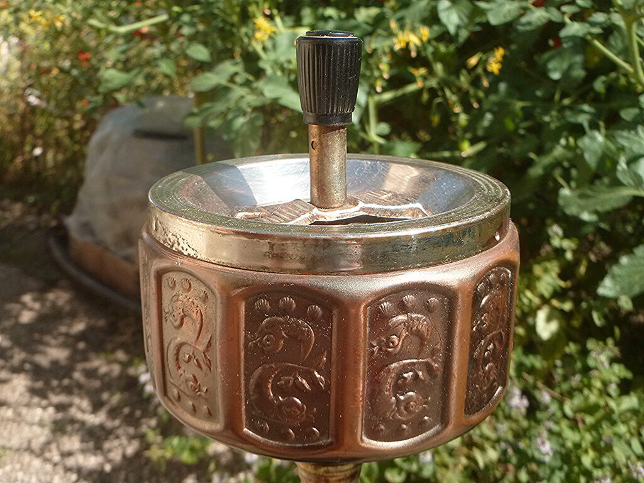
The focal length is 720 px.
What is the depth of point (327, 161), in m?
0.249
